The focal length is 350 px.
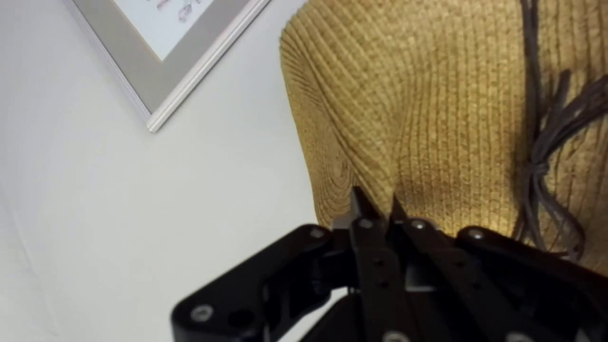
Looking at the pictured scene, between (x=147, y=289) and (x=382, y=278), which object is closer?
(x=382, y=278)

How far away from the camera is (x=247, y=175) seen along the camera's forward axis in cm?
72.2

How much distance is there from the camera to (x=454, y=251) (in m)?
0.10

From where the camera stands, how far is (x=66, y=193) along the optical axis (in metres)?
0.88

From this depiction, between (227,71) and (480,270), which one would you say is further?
(227,71)

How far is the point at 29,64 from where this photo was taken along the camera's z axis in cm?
100.4

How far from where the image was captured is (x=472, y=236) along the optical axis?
0.386 feet

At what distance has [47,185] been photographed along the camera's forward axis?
0.91m

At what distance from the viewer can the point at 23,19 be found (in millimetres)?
1044

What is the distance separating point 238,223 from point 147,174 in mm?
269

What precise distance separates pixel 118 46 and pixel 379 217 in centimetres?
96.2

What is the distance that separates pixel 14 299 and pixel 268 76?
798mm

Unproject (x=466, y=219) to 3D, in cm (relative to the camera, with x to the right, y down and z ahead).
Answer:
(7.6, 2.2, 16.5)

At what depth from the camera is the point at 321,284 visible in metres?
0.12

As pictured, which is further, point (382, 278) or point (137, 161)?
point (137, 161)

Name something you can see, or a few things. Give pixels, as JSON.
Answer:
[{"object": "dark knotted cord", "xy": [539, 168]}]

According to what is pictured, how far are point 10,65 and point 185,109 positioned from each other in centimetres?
66.0

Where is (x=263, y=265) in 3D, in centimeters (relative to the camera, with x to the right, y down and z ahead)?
(-1.2, 2.7, 10.2)
